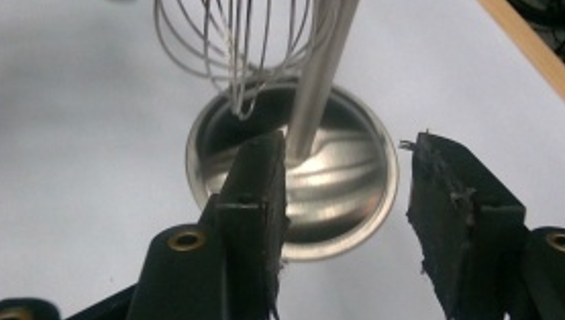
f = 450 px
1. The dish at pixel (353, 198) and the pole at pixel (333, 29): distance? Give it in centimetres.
Straight line: 13.2 centimetres.
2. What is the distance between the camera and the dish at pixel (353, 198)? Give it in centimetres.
The depth is 29.7 centimetres.
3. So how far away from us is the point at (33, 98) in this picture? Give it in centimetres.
That's 31.1 centimetres.
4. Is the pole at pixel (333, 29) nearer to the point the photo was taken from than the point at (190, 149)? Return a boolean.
true
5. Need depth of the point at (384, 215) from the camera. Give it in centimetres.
Roughly 29.5 centimetres.
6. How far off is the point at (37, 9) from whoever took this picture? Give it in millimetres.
The point at (37, 9) sits about 351 millimetres away.
